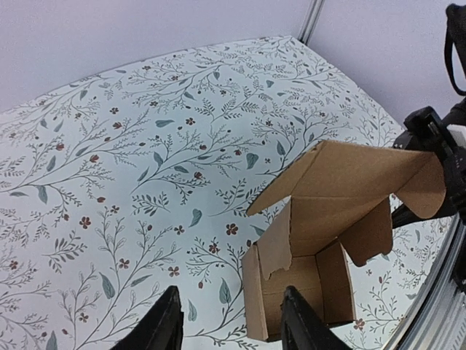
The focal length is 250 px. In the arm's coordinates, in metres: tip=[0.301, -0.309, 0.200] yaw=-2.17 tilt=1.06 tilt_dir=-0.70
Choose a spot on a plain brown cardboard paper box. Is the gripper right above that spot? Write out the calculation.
Plain brown cardboard paper box: pixel (340, 185)
Going straight down, the gripper lands at: (200, 315)
Gap right in the picture ≈ 0.080 m
Gap up in the picture ≈ 0.076 m
Picture right, in the arm's axes = (cos(yaw), sin(yaw)) = (cos(-2.17), sin(-2.17)) = (-0.564, -0.826)
Picture up, in the arm's axes = (-sin(yaw), cos(yaw)) = (0.826, -0.564)
Move = gap right × picture right + gap up × picture up = 0.080 × (-0.564, -0.826) + 0.076 × (0.826, -0.564) = (0.018, -0.109) m
Target = tip + move = (0.301, -0.309) + (0.018, -0.109) = (0.319, -0.418) m
Length of the move = √(0.018² + (-0.109)²) = 0.110 m
Lined up (within 0.02 m)? 0.110 ≥ 0.02, so no
